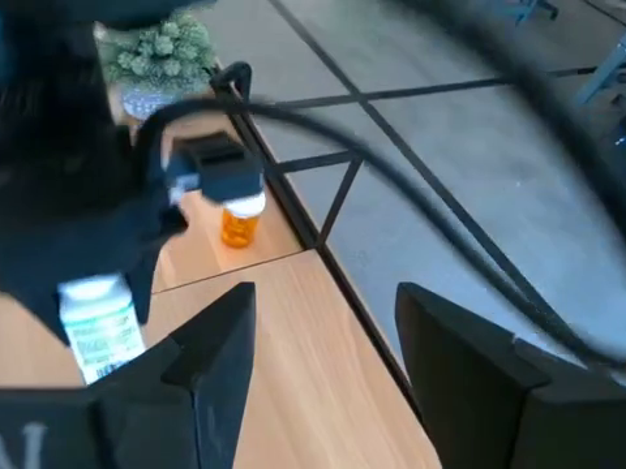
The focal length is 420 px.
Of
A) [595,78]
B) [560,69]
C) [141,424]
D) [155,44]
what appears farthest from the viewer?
[560,69]

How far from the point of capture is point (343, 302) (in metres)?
0.413

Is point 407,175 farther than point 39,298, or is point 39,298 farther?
point 407,175

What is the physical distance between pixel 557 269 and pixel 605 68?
1.712m

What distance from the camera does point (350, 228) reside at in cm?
159.9

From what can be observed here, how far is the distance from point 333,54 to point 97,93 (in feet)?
8.911

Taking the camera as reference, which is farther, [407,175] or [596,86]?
[596,86]

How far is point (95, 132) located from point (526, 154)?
2.531m

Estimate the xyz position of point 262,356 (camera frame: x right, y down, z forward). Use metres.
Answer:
(-0.043, 0.103, 0.356)

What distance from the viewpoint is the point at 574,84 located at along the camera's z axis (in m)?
3.165

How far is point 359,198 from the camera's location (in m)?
1.719

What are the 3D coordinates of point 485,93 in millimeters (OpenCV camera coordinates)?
(1076, -886, 2715)

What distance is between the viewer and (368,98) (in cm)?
236.4

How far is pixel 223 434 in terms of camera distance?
0.076 metres

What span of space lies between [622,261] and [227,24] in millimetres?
2438

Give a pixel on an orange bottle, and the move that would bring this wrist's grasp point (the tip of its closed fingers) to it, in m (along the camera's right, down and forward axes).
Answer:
(243, 223), offset (-0.077, -0.030, 0.334)

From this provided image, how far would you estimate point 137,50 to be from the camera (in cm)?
48.4

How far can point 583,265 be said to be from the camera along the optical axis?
5.975ft
